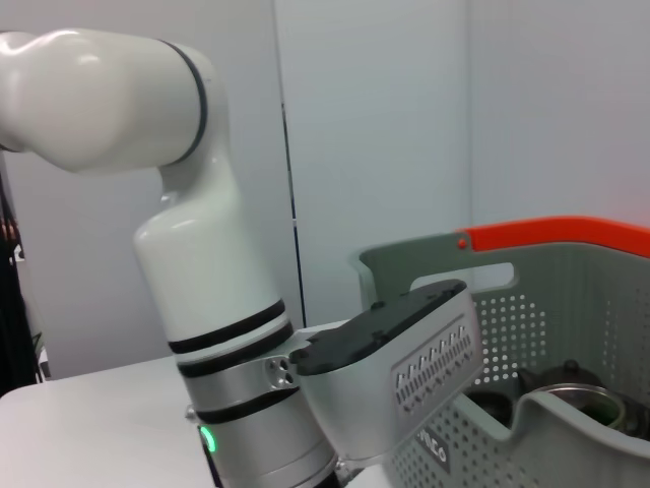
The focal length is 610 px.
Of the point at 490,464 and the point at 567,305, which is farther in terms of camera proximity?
the point at 567,305

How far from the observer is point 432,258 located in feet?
1.88

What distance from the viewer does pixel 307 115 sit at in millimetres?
906

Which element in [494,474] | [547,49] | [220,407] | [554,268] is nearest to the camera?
[220,407]

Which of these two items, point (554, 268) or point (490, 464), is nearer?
point (490, 464)

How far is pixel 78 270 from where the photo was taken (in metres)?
0.87

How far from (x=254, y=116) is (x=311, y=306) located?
0.32 meters

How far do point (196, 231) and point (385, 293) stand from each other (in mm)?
298

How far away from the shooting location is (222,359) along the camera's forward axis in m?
0.29

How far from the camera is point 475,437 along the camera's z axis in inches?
13.63

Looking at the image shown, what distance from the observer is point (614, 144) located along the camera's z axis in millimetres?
628

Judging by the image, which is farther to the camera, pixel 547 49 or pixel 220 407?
pixel 547 49

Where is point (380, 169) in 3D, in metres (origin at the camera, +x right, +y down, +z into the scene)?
(0.076, -0.121, 0.942)

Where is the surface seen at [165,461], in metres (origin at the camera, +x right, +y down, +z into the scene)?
(-0.160, 0.206, 0.601)

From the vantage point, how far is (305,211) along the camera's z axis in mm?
951

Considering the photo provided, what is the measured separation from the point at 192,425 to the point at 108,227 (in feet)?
1.14

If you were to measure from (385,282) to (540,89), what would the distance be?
13.40 inches

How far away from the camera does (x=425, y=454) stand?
424 mm

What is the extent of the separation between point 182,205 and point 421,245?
311 mm

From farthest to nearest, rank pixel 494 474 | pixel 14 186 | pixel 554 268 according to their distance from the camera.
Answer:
pixel 14 186 → pixel 554 268 → pixel 494 474

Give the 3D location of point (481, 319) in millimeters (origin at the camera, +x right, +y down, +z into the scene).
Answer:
(147, 70, 602)

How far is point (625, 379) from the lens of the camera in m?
0.58

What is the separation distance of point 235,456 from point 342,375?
9.2 centimetres
